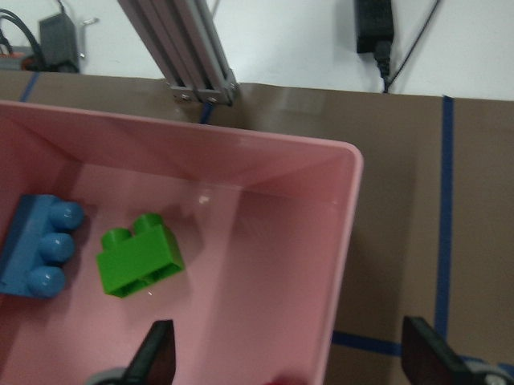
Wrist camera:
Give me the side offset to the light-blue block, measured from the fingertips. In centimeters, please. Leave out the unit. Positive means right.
-21.5
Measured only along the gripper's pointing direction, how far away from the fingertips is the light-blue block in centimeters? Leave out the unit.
18.2
